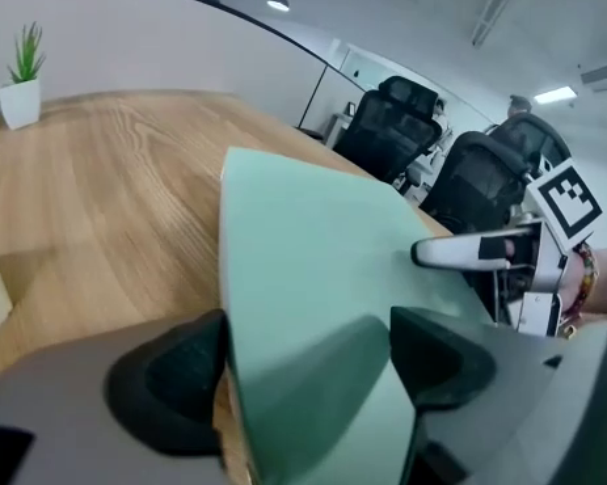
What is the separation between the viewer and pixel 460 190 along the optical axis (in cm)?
53.5

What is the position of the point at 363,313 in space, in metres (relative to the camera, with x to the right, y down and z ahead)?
(0.032, 0.039, 0.103)

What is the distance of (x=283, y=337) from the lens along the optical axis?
0.084 metres

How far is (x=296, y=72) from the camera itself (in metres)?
0.664

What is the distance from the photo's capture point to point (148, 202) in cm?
15.0

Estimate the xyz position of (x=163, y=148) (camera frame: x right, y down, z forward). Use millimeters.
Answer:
(-181, -115, 205)

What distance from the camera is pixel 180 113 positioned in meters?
0.291

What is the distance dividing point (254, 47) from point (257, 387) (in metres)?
0.776

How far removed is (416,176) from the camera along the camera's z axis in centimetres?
87.3

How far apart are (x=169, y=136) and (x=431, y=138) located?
1.121 m

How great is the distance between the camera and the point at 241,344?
0.076 m

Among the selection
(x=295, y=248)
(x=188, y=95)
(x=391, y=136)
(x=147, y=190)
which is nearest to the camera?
(x=295, y=248)

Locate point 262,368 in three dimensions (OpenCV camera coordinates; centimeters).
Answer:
(-1.6, 5.1, 7.3)

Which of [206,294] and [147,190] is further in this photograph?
[147,190]

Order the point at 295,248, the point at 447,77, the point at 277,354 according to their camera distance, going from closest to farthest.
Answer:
the point at 277,354 → the point at 295,248 → the point at 447,77

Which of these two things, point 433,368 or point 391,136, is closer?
point 433,368

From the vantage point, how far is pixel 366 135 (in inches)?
40.56

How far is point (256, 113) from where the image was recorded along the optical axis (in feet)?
1.476

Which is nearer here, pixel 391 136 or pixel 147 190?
pixel 147 190

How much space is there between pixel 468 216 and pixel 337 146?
0.863 m

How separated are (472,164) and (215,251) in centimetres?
71.3

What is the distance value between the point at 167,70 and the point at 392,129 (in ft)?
3.510

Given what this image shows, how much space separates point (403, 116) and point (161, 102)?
1.112 meters
